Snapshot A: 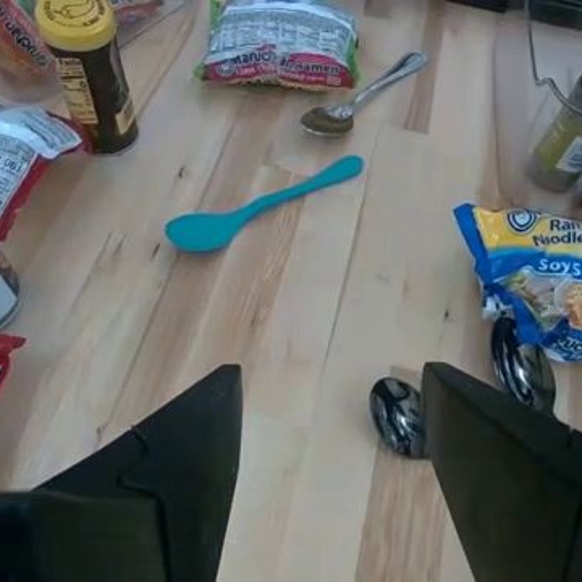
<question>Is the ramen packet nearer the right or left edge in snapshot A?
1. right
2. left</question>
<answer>1</answer>
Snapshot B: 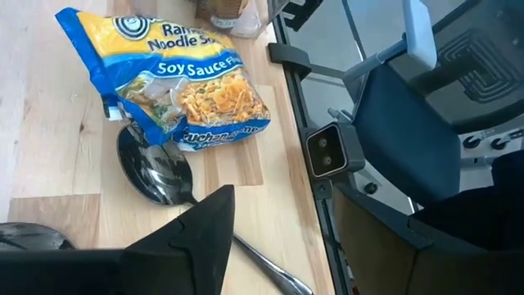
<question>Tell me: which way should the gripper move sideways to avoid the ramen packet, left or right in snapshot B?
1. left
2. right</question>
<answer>2</answer>
